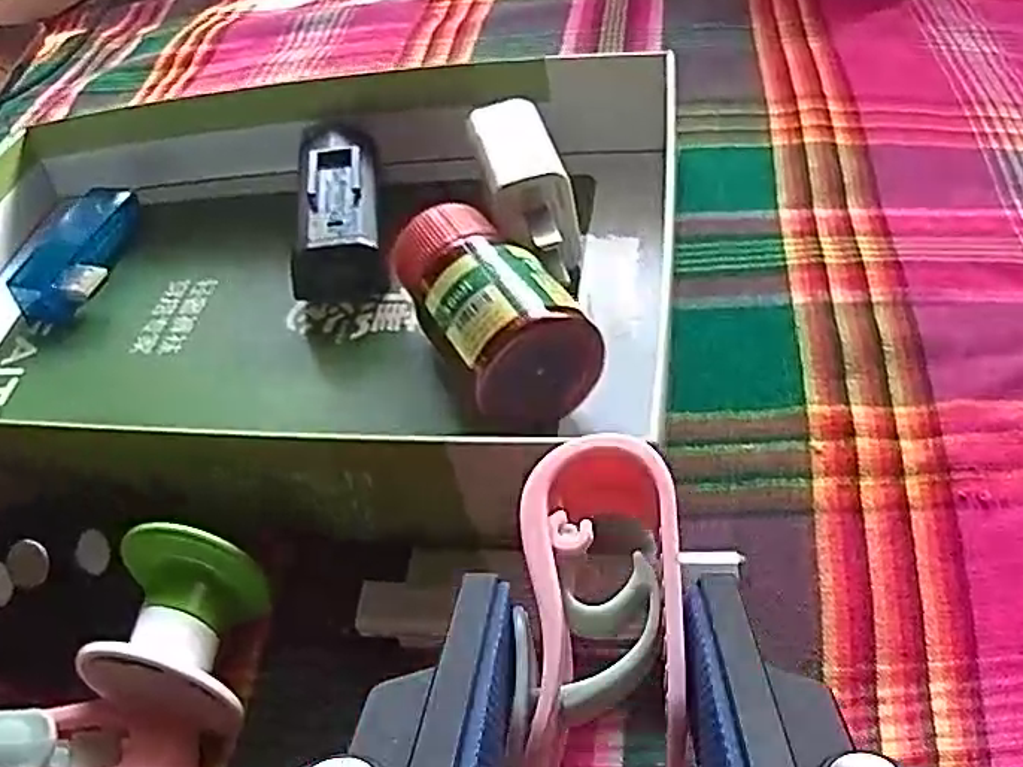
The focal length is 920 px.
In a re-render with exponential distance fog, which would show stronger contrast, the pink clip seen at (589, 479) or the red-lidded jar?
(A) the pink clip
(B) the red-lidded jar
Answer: (A)
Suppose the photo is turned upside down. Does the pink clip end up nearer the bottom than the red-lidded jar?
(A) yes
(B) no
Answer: (B)
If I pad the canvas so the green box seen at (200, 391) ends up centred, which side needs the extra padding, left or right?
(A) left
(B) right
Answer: (A)
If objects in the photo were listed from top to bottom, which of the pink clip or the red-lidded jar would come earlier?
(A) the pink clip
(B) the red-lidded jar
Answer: (B)
